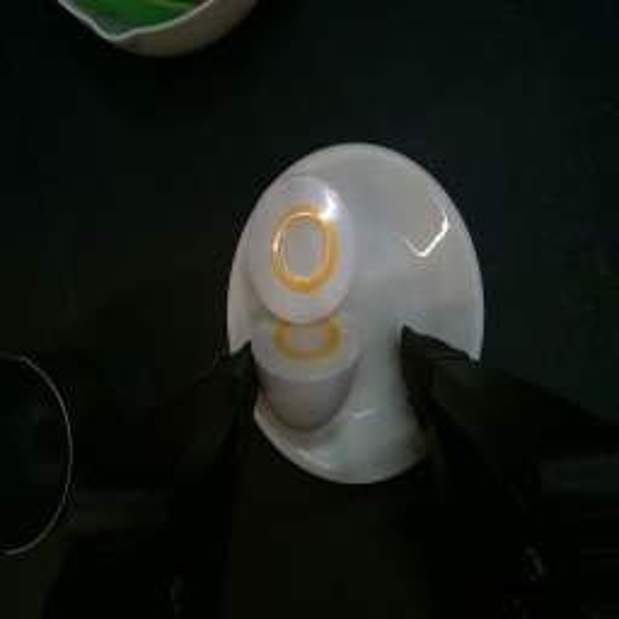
<question>Range to the small white plate at <424, 245>, in centimetres?</question>
<answer>Depth: 15.7 cm.</answer>
<question>camera to point <359, 571> distance pls
Give it in centimetres.</question>
<answer>The camera is 15.5 cm from point <359, 571>.</answer>
<question>Which is nearer in depth, point <172, 383> or point <134, 436>?</question>
<answer>Point <134, 436> is the nearer one.</answer>
<question>What is the Euclidean distance between the small white plate at <424, 245> and point <134, 436>, in centimetres?</question>
<answer>About 12.0 cm.</answer>
